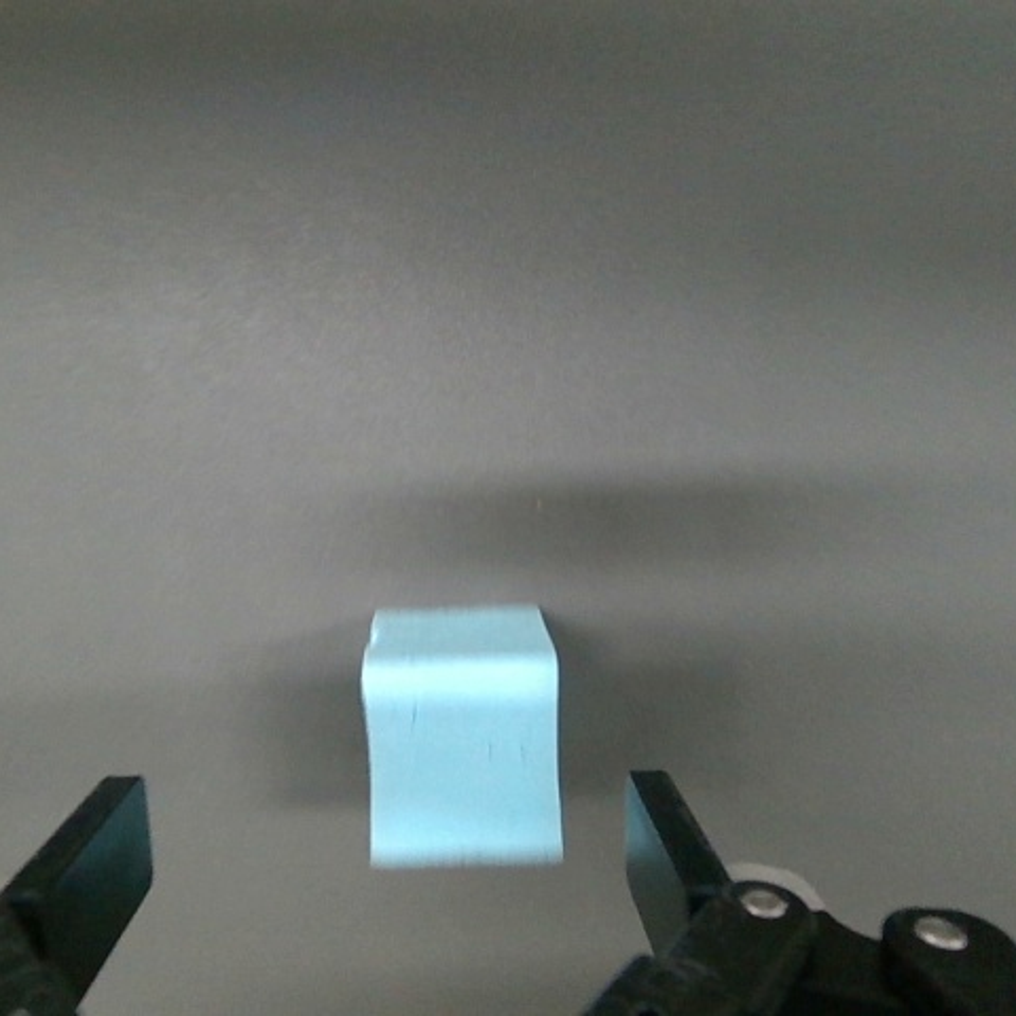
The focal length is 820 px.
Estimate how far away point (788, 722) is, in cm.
29.3
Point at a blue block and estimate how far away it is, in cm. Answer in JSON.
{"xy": [458, 682], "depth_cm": 22.9}
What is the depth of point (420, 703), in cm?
23.0
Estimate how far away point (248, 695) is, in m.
0.293
